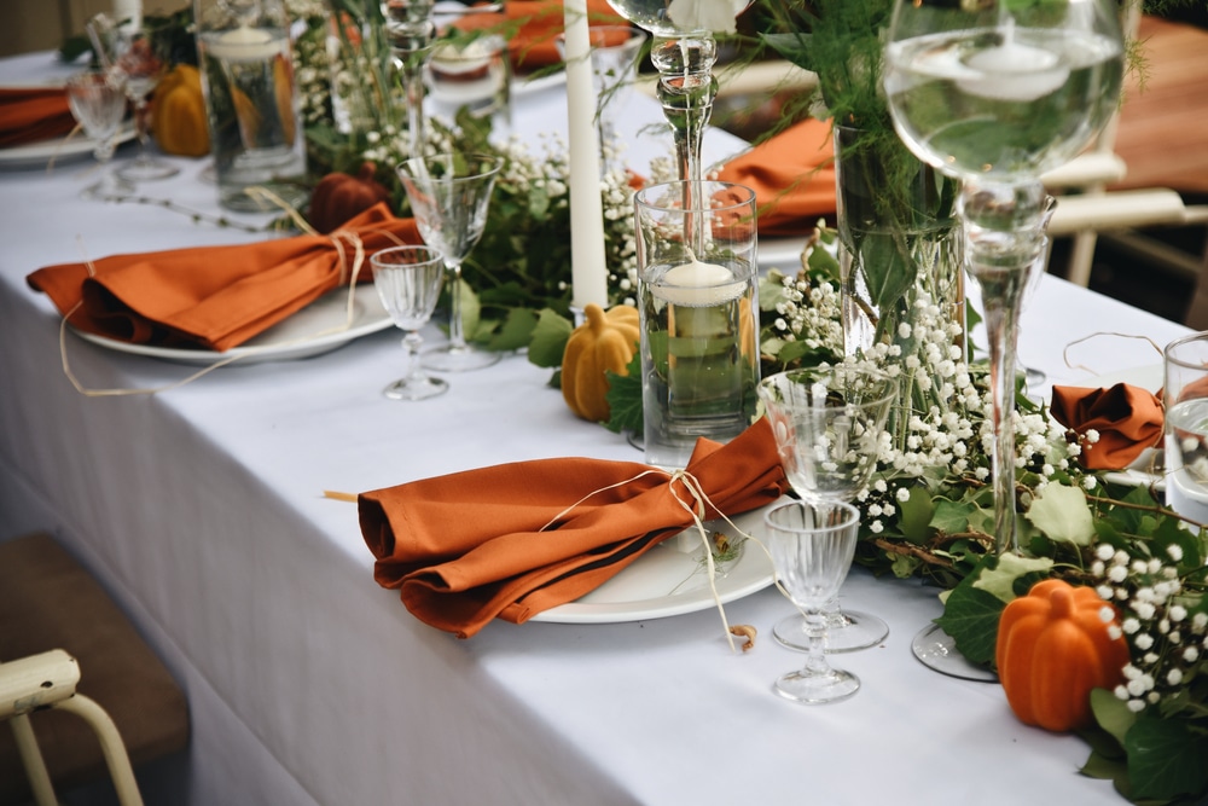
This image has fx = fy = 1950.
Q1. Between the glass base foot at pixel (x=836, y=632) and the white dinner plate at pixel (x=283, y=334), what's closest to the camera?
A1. glass base foot

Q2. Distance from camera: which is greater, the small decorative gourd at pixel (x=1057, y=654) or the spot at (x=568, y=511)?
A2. spot at (x=568, y=511)

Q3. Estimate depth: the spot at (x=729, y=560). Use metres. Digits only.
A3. 1.28

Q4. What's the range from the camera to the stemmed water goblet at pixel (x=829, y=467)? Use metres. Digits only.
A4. 1.17

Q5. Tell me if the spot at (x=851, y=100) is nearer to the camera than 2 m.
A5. yes

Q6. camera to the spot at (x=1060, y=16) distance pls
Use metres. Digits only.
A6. 1.01

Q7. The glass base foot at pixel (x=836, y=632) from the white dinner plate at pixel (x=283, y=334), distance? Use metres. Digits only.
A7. 0.66

